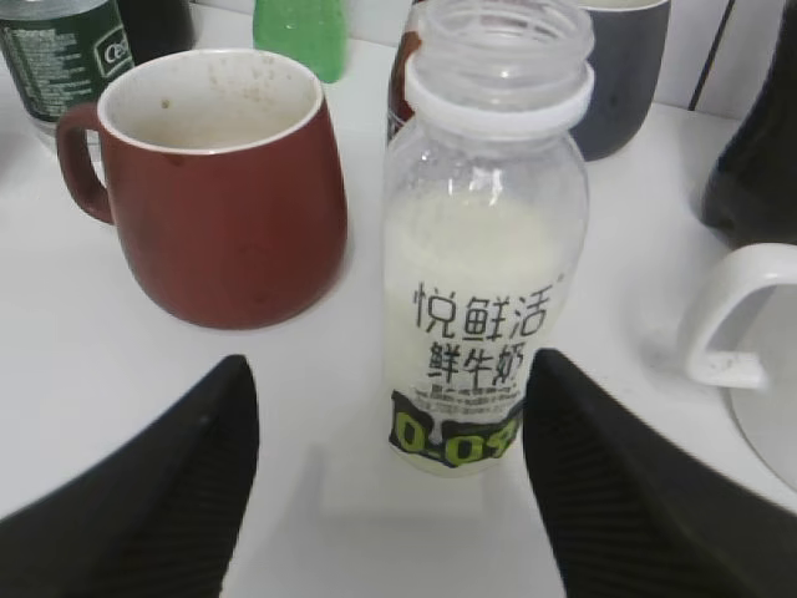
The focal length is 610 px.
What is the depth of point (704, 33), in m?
0.367
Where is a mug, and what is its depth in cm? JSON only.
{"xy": [217, 187], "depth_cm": 19.6}
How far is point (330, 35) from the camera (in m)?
0.386
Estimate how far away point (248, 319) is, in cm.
23.2
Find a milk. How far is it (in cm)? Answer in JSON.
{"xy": [485, 263], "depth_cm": 13.7}
